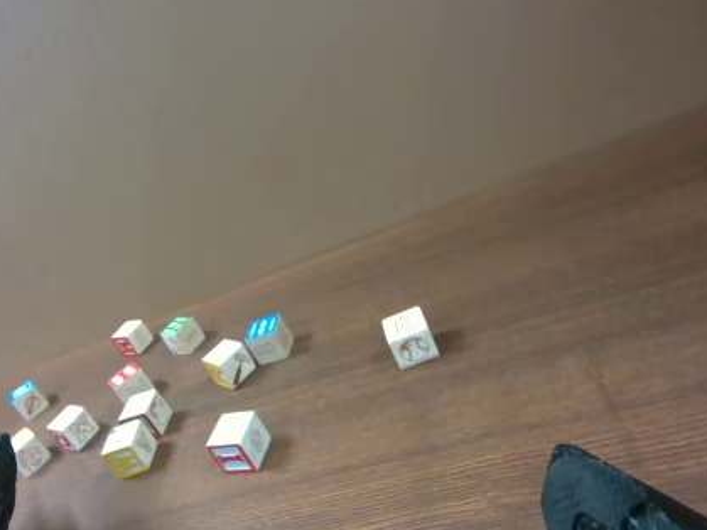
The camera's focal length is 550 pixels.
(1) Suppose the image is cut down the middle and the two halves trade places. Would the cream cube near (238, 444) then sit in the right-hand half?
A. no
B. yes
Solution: B. yes
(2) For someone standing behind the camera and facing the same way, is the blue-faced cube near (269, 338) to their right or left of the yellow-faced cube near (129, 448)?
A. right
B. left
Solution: A. right
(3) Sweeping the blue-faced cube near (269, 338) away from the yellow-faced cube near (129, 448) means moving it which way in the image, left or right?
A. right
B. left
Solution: A. right
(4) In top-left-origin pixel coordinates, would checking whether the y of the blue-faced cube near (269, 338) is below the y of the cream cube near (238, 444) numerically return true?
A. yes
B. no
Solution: A. yes
